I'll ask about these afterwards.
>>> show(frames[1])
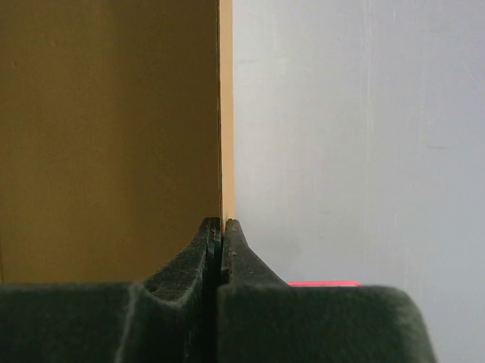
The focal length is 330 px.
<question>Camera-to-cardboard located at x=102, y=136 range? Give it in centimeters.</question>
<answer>Roughly 20.0 centimeters</answer>
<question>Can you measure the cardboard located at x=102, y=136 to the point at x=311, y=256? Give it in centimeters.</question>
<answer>Roughly 46.2 centimeters</answer>
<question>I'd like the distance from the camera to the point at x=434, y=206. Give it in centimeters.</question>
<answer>Roughly 47.2 centimeters</answer>
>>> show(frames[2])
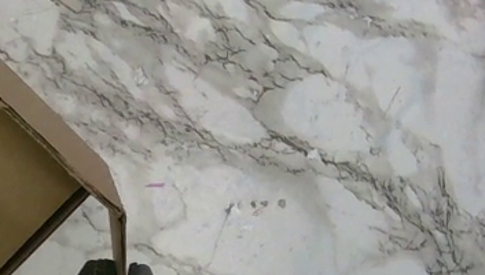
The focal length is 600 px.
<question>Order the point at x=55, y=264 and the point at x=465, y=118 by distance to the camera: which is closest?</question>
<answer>The point at x=55, y=264</answer>
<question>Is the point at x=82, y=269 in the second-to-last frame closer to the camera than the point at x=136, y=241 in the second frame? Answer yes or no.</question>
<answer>Yes</answer>
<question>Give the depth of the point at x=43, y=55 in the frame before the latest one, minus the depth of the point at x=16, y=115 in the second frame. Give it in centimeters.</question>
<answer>5.2 centimeters</answer>
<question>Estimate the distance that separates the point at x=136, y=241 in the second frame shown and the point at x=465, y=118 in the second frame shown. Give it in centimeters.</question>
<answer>Roughly 23.9 centimeters</answer>
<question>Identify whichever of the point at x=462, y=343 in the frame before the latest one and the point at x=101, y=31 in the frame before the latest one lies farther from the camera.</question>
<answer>The point at x=462, y=343 in the frame before the latest one</answer>
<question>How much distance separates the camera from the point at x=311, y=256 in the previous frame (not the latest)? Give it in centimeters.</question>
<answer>Roughly 57.9 centimeters</answer>
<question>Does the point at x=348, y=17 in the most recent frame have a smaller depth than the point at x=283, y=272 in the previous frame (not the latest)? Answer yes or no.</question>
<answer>Yes</answer>
